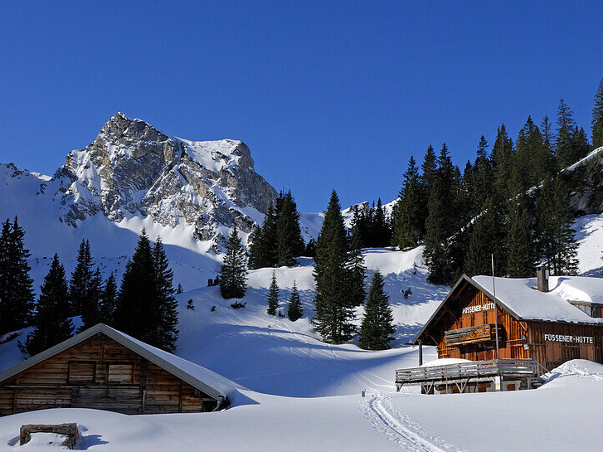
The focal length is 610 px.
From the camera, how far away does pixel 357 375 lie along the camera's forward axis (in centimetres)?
4709

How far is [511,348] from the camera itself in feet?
130

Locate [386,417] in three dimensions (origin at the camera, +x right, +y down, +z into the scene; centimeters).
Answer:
(297, 670, 2115)

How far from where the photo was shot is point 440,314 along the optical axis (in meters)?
46.7

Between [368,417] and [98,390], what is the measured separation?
10.1 m

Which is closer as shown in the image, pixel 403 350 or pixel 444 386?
pixel 444 386

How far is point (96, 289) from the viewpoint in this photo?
6379cm

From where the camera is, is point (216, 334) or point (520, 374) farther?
point (216, 334)

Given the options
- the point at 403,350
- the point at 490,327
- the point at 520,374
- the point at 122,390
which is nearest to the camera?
the point at 122,390

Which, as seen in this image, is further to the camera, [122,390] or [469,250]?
[469,250]

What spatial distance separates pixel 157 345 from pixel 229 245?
24278mm

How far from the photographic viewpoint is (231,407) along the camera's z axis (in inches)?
901

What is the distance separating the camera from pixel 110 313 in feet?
198

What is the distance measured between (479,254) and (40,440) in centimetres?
6389

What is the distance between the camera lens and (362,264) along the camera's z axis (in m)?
78.5

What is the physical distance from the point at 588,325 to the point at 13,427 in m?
36.6

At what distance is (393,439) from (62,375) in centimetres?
1393

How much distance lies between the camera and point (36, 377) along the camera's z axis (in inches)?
930

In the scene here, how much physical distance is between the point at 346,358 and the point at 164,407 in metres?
31.4

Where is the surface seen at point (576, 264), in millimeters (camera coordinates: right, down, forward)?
(33589, 4686, 71679)

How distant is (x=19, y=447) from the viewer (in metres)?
11.9

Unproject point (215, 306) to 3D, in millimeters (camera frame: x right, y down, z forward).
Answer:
(-9324, 8817, 67891)

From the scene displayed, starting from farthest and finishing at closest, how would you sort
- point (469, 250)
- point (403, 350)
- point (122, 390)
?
1. point (469, 250)
2. point (403, 350)
3. point (122, 390)
